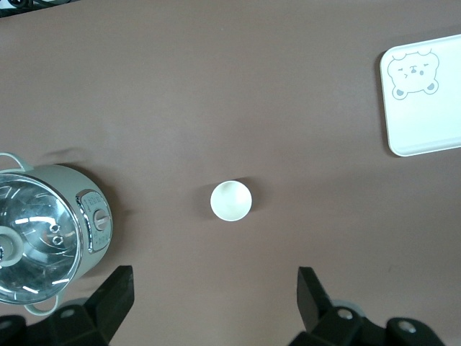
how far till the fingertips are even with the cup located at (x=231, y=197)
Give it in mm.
approx. 403 mm
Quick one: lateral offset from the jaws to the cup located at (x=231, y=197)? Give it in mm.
7 mm to the right
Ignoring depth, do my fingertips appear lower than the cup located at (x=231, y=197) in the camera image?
yes
